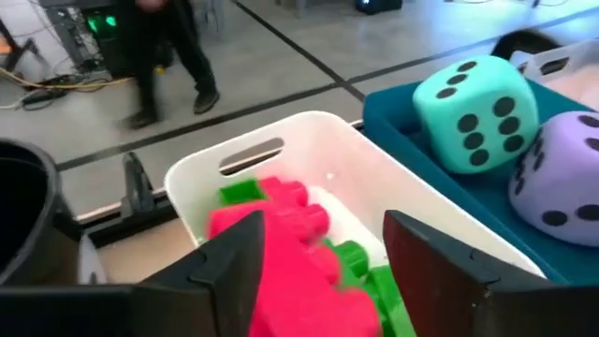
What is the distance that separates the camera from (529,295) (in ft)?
0.157

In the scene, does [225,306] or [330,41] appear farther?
[330,41]

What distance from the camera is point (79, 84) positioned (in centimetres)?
223.0

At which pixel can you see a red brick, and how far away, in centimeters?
(282, 248), 16.5 centimeters

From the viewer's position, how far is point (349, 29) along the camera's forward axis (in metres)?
2.937

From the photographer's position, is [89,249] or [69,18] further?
[69,18]

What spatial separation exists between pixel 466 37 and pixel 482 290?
10.908ft

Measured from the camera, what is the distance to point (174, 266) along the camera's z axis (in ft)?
0.216

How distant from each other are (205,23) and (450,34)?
2.422 metres

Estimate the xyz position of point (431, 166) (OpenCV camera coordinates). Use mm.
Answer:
(99, -4, 229)

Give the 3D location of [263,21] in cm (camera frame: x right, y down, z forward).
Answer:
(-39.9, -157.9, 317.0)

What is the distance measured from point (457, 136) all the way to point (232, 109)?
1.845 m

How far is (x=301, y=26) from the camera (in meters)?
3.020

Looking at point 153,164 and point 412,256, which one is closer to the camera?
point 412,256

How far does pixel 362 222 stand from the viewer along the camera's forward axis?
0.846 feet

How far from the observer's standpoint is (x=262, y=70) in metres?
2.349

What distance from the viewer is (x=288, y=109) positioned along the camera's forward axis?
1957 millimetres
